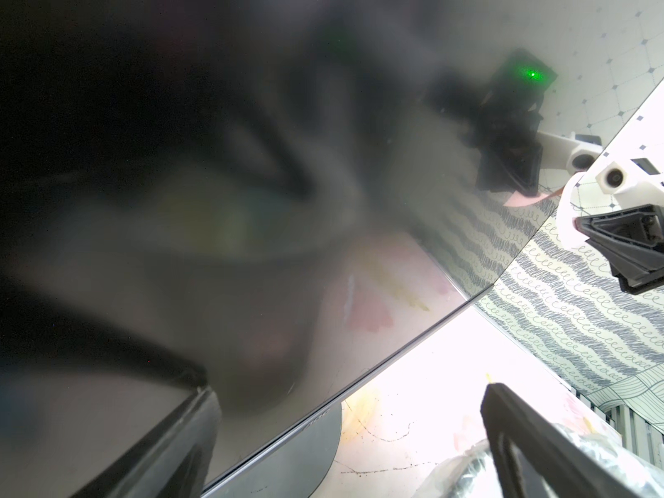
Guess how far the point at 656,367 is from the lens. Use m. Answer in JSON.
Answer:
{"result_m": 0.465}
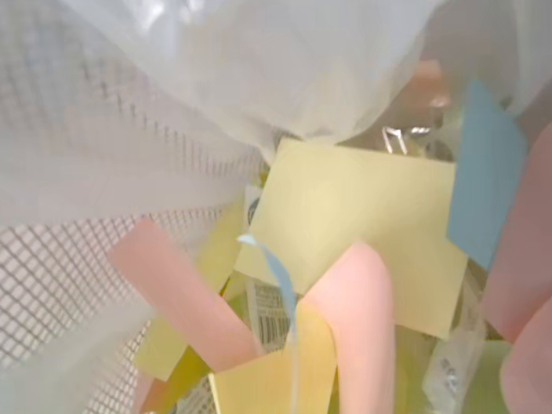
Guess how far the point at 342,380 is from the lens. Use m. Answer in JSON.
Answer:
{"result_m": 0.151}
